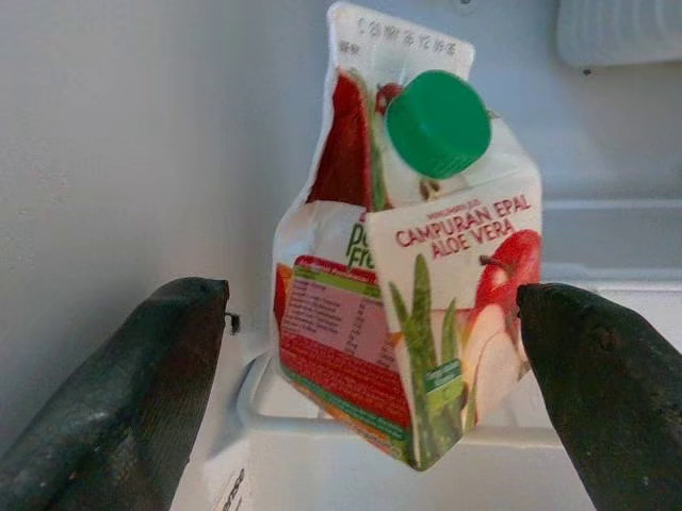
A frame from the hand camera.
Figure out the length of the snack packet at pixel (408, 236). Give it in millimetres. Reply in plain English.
The span of the snack packet at pixel (408, 236) along its longest direction is 110 mm.
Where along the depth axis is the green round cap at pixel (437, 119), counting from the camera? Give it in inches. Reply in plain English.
The green round cap at pixel (437, 119) sits 4.0 in from the camera.
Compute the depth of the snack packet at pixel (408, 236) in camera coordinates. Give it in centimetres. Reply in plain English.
The distance between the lens and the snack packet at pixel (408, 236) is 10.1 cm.
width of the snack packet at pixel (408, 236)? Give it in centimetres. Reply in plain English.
The real-world width of the snack packet at pixel (408, 236) is close to 7.4 cm.
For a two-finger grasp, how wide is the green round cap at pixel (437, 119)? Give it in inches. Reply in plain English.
A grasp on the green round cap at pixel (437, 119) requires a jaw opening of about 0.9 in.
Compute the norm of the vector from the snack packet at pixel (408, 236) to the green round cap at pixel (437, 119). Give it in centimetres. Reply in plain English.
The Euclidean distance from the snack packet at pixel (408, 236) to the green round cap at pixel (437, 119) measures 2.9 cm.
